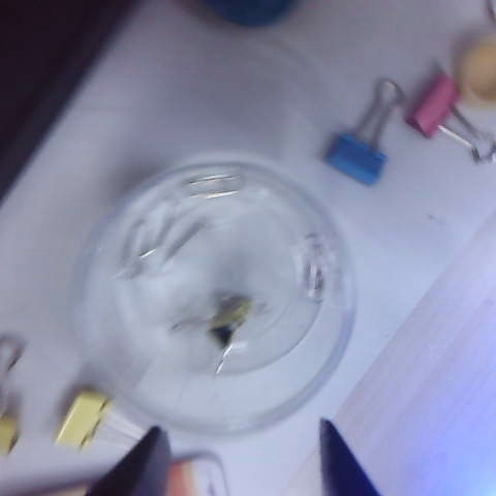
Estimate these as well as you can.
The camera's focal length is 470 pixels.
Is the pink binder clip seen at (438,102) most distant from the right or left edge of the photo? Answer in JSON.
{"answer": "left"}
For someone standing behind the camera and facing the same way, is the pink binder clip seen at (438,102) to their left or right of the yellow clip seen at (91,405)? Answer in JSON.
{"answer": "right"}
To slide the yellow clip seen at (91,405) to the horizontal centre of the photo, which way should it move, left or right? Answer in JSON.
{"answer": "right"}
